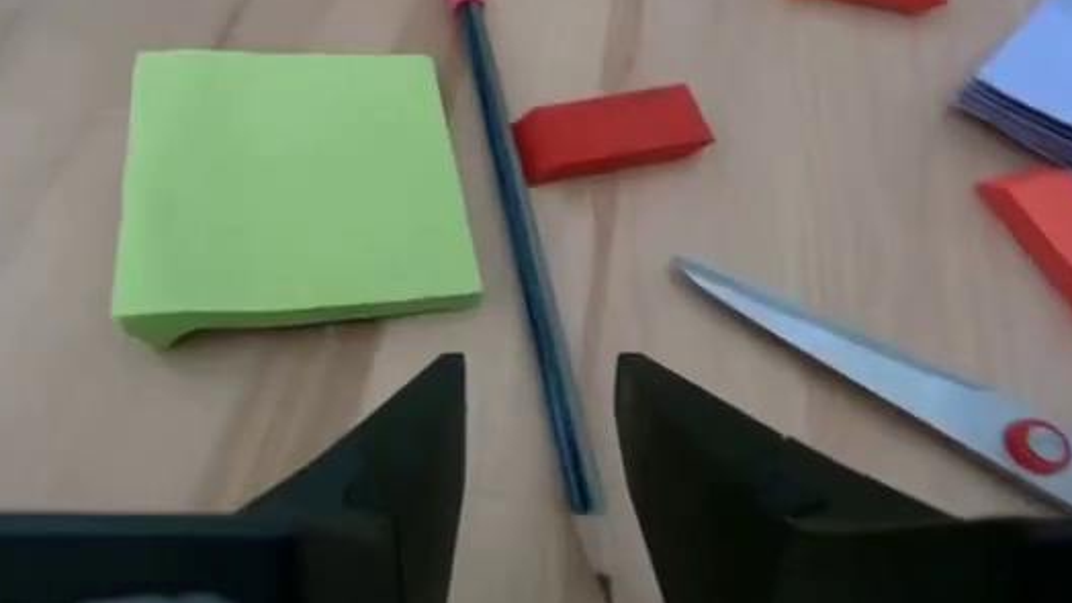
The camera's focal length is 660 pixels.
Question: Moving your eyes downward from the top of the picture, which do you hit first: the red scissors at pixel (882, 385) or the small red block at pixel (612, 131)?
Answer: The small red block

Question: To stop the thin pencil at pixel (520, 244) from being pushed sideways into the worktop at pixel (3, 17), which side of the thin pencil at pixel (520, 244) should a stopper go on, right or left, as the camera sees it?
Answer: Left

Question: Would a block dropped immediately to the image-right of the worktop at pixel (3, 17) crowd the space between the worktop at pixel (3, 17) and the small red block at pixel (612, 131)?
Answer: Yes

Question: With y growing downward, would a filter keeping objects whose y is smaller than the y of the worktop at pixel (3, 17) keep the red scissors at pixel (882, 385)?
Answer: No

Question: A pointer held at the red scissors at pixel (882, 385) should indicate the small red block at pixel (612, 131). Which way in the image does it aim horizontally, left or right?
Answer: Left

